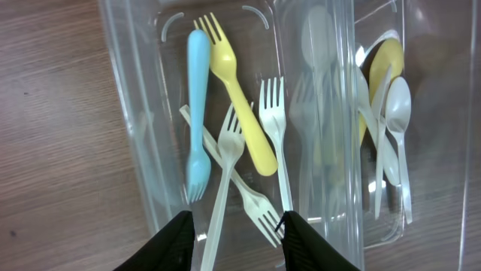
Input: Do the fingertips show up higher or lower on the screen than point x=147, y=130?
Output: lower
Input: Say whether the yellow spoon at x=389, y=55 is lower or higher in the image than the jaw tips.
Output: higher
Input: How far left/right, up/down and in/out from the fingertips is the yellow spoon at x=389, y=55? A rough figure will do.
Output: 15 centimeters right; 4 centimeters up; 18 centimeters forward
